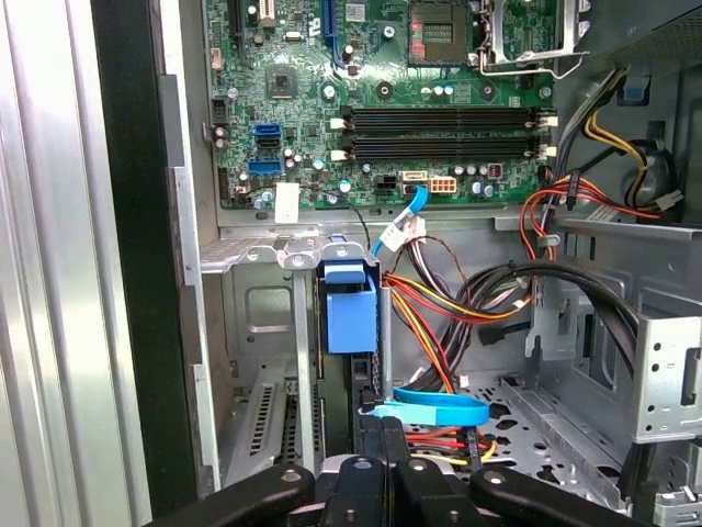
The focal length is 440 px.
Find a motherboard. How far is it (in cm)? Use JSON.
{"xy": [362, 101], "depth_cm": 30.5}
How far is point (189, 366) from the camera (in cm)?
16.9
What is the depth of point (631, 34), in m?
0.250
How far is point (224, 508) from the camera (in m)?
0.091
